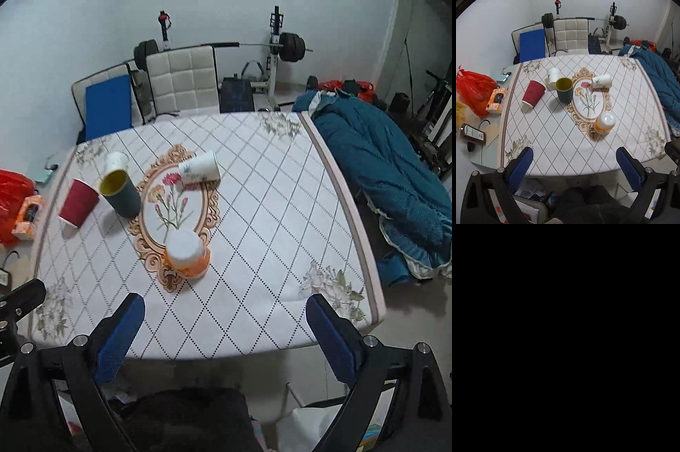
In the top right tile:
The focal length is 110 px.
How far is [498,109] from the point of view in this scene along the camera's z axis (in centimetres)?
44.4

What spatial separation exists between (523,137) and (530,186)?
0.69 meters

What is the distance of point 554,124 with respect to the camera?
1.437 feet

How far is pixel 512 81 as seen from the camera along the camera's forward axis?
55.5 cm

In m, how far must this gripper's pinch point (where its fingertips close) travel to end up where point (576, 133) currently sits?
0.30

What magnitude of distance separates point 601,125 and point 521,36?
1.33m

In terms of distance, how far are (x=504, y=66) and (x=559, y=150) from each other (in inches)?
41.21

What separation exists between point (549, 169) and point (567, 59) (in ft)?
2.04

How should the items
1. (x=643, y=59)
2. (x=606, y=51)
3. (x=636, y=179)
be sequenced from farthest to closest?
(x=606, y=51), (x=643, y=59), (x=636, y=179)

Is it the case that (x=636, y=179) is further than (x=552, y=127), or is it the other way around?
(x=552, y=127)

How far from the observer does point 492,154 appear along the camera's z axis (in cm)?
38.1

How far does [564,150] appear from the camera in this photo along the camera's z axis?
390mm

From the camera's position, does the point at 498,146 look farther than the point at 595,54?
No

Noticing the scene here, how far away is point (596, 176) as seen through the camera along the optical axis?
0.93 meters

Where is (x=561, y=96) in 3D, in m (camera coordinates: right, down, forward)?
(-0.026, -0.062, 0.423)

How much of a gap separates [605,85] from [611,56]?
338 millimetres

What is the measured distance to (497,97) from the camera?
1.514ft

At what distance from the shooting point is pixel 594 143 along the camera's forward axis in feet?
1.31

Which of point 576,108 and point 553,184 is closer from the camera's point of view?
point 576,108

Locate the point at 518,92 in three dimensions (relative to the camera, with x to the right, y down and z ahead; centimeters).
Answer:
(-26.9, -10.7, 51.6)

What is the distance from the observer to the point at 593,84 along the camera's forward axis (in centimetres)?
48.0

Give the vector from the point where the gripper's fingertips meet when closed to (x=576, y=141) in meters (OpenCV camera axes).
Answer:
(0.023, 0.078, 0.277)

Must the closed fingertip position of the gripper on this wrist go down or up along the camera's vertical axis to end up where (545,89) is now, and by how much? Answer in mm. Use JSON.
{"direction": "up", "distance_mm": 145}

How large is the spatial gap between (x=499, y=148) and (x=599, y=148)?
449 millimetres

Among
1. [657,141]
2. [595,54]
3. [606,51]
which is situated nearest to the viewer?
[657,141]

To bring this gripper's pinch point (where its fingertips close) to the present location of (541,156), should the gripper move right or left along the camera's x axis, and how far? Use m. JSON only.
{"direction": "left", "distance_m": 0.117}

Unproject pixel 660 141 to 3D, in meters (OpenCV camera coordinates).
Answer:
(0.484, 0.152, 0.370)
